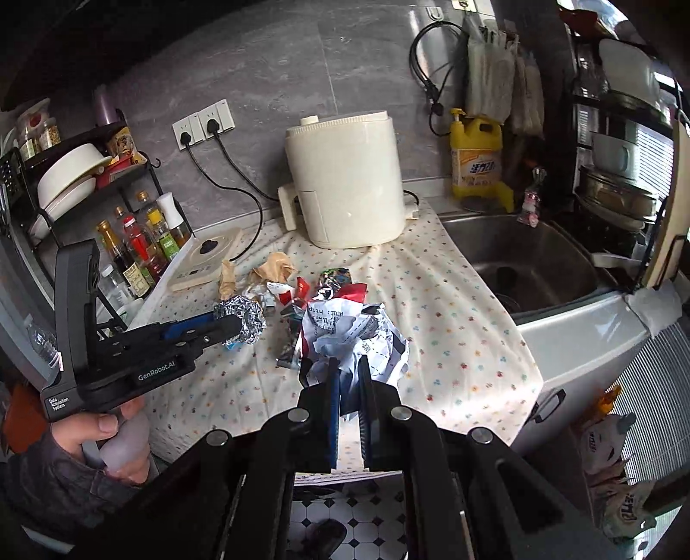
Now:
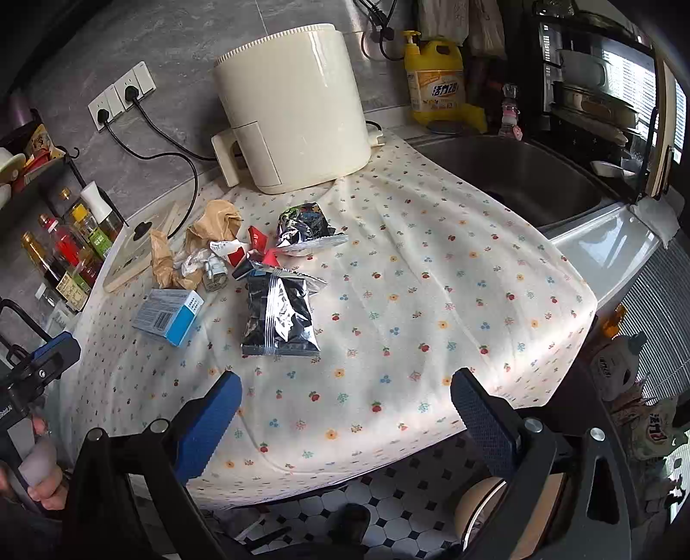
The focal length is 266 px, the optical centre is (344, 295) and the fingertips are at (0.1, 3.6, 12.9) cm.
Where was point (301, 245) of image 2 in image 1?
[331, 301]
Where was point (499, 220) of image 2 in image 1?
[481, 305]
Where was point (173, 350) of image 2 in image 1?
[225, 351]
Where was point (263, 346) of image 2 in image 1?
[291, 363]
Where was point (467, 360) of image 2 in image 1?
[416, 401]
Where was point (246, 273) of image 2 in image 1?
[289, 314]
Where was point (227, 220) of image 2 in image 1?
[282, 268]
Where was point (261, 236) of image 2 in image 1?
[305, 285]
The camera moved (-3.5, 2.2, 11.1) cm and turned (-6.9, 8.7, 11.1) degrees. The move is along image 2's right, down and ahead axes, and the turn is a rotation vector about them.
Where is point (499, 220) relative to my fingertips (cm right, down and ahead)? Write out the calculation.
In image 1: (481, 305)
Lens distortion: too large to triangulate
Depth ≈ 24.7 cm
Right of the camera ≈ 16.9 cm
Down from the camera ≈ -8.2 cm
From the fingertips = (right, down, depth) − fingertips = (16.9, -8.2, 24.7) − (0.1, 3.6, 12.9) = (16.8, -11.8, 11.8) cm
Between the fingers? no
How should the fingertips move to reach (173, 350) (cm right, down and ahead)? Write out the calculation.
In image 1: (225, 351)
Lens distortion: too large to triangulate
Depth ≈ 24.2 cm
Right of the camera ≈ -18.7 cm
Down from the camera ≈ 6.0 cm
From the fingertips = (right, down, depth) − fingertips = (-18.7, 6.0, 24.2) − (0.1, 3.6, 12.9) = (-18.8, 2.4, 11.3) cm
Between the fingers? no
